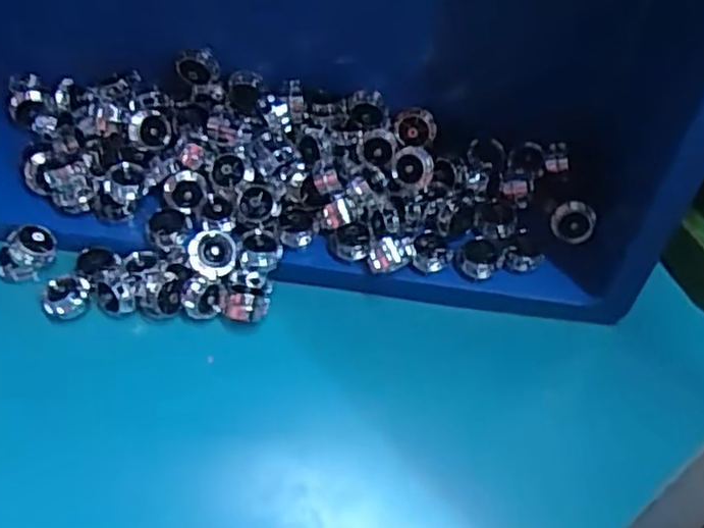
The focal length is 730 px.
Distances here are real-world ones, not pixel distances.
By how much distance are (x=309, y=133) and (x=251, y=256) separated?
3.72 inches

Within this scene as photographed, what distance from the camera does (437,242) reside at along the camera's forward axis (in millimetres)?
418

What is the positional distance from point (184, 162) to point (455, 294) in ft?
0.588

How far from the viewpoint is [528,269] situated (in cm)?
40.9

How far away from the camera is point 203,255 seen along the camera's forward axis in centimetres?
41.5

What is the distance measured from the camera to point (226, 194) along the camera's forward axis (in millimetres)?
426

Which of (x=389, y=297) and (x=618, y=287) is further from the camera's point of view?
(x=389, y=297)

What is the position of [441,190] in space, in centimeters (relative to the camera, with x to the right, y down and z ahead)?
(5.4, -4.4, 43.2)

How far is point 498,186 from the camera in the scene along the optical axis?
431mm

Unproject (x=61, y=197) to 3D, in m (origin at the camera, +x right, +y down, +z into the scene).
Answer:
(-0.174, -0.040, 0.446)

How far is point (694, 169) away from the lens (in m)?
0.317

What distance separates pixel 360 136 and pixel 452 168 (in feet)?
0.202

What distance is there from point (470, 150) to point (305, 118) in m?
0.105

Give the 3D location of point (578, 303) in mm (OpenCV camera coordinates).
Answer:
(127, 22, 403)

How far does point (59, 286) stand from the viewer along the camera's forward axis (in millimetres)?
426

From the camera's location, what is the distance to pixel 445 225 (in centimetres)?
41.9

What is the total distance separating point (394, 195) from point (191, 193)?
4.77 inches

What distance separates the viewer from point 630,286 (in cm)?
38.6

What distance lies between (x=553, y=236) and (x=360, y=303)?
122 mm

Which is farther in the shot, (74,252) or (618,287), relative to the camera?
(74,252)
